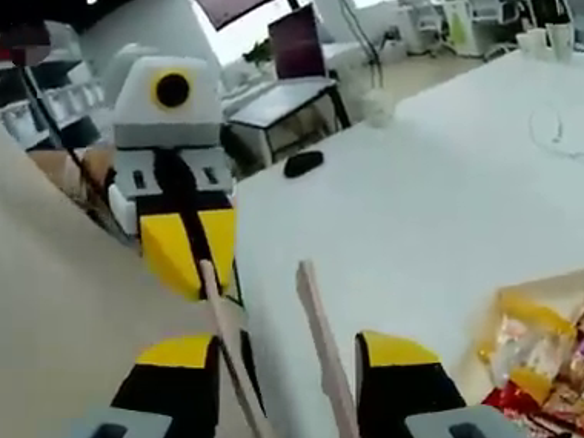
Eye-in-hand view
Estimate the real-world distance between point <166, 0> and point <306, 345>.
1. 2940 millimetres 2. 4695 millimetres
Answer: 2. 4695 millimetres
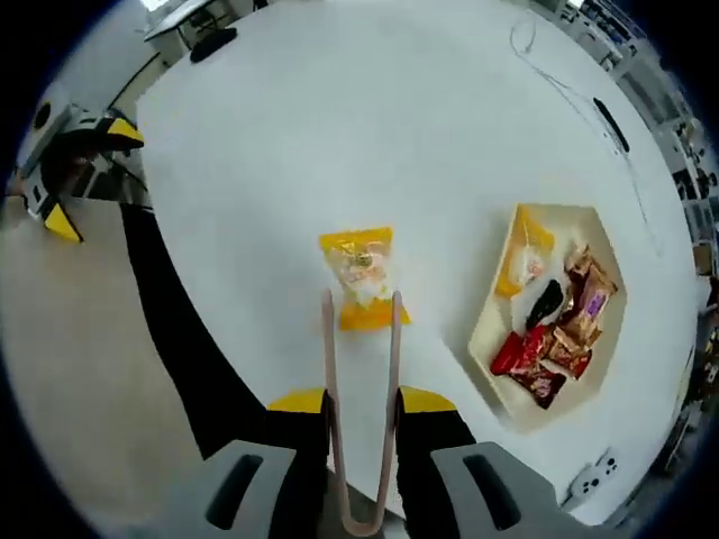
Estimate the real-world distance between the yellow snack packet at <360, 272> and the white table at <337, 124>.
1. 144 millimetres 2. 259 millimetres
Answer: 1. 144 millimetres
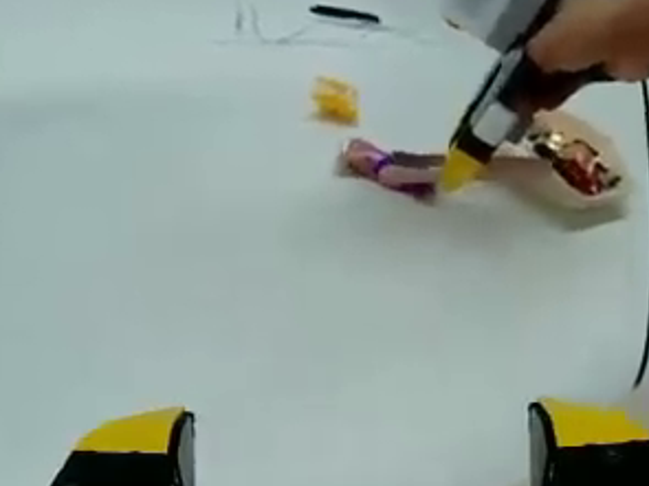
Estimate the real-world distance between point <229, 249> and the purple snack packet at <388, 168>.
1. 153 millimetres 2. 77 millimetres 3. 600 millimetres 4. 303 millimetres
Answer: 1. 153 millimetres
